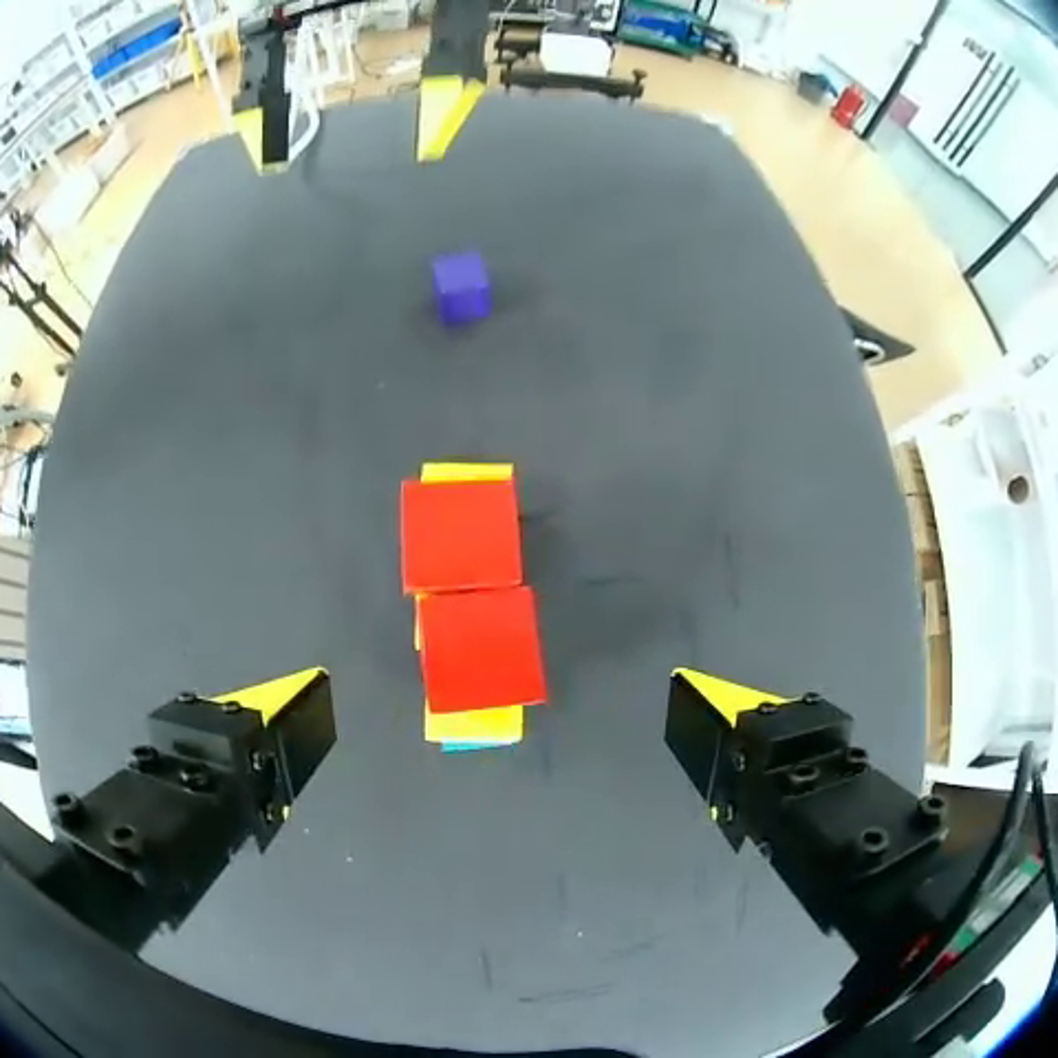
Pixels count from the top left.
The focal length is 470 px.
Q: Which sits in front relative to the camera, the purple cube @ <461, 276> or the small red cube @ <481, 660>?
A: the small red cube
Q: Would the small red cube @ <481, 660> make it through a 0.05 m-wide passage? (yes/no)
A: yes
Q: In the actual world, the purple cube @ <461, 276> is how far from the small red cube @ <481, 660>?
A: 0.224 m
